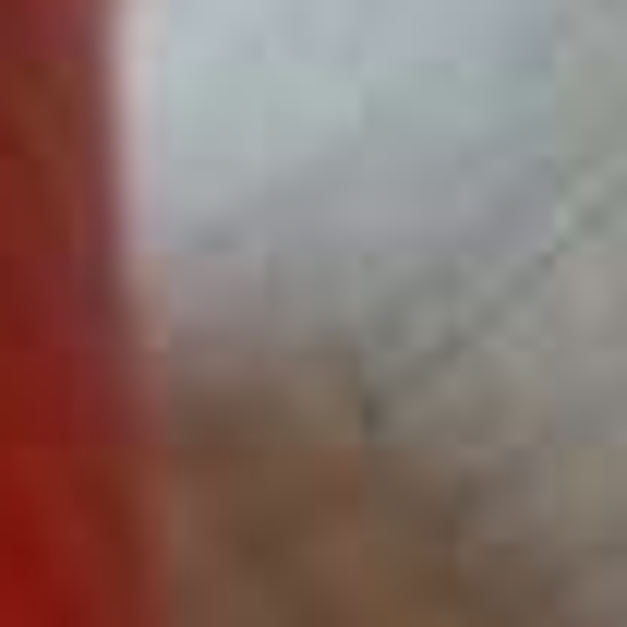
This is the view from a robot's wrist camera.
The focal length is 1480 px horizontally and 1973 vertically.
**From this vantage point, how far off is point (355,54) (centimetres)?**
9.8

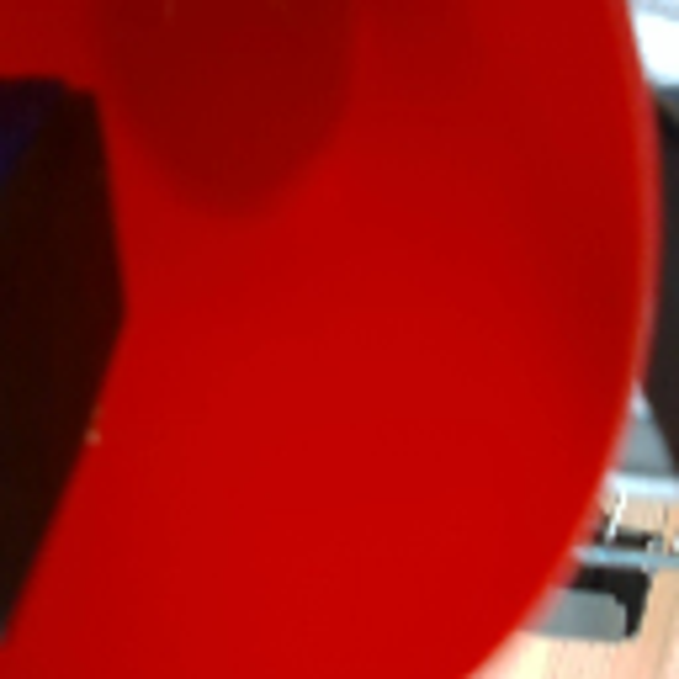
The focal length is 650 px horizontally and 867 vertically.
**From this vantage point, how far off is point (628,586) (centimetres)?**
24.4

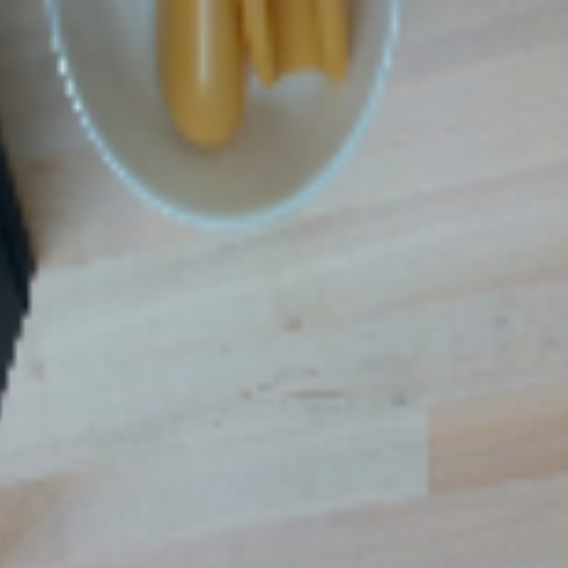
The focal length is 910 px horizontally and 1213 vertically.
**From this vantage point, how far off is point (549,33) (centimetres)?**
33.7

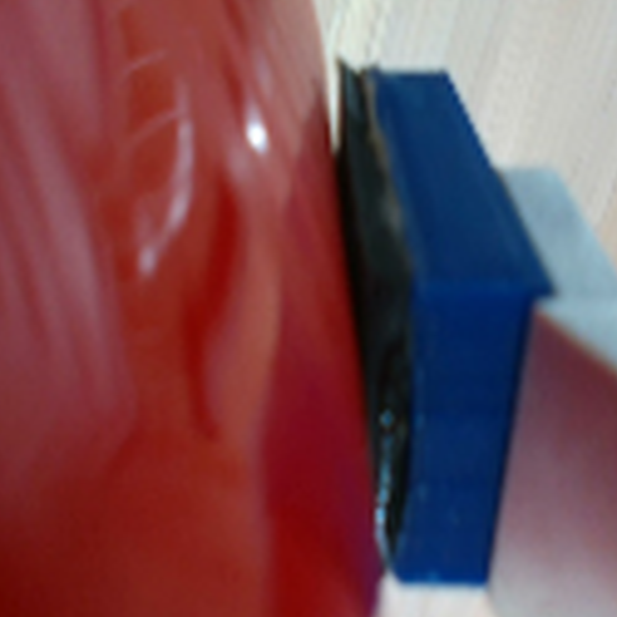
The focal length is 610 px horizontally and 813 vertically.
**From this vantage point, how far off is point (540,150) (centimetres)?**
38.5

